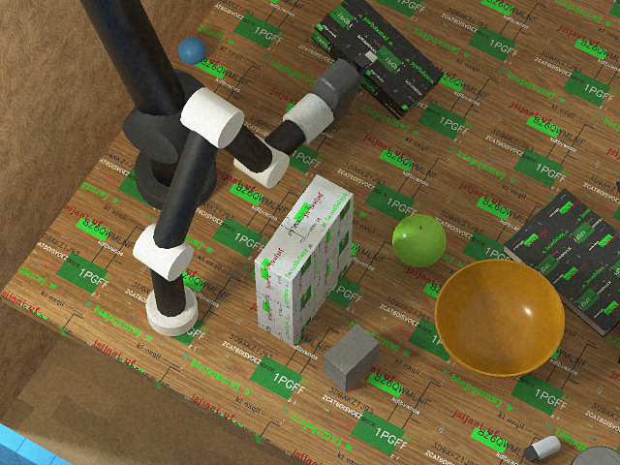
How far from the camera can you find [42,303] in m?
2.548

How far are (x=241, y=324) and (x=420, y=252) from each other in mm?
274

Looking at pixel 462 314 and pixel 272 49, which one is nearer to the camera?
pixel 462 314

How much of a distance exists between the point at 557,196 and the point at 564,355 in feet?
0.804

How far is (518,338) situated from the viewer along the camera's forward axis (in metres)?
2.518

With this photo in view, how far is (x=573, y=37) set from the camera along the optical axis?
2.767m

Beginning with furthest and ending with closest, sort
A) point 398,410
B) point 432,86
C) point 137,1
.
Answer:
point 432,86, point 398,410, point 137,1

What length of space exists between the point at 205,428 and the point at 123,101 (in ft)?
1.957

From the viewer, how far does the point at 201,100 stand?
2.235 metres

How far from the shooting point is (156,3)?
9.447 feet

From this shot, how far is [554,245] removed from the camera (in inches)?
101.11

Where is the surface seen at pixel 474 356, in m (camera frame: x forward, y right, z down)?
(2.503, 0.230, 0.173)

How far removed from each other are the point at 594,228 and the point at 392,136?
1.095 ft

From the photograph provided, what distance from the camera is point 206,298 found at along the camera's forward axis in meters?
2.552

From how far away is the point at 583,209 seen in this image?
259.6 centimetres

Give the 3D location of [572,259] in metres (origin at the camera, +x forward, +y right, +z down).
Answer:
(2.558, 0.375, 0.038)

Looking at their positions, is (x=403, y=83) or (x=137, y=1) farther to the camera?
(x=403, y=83)
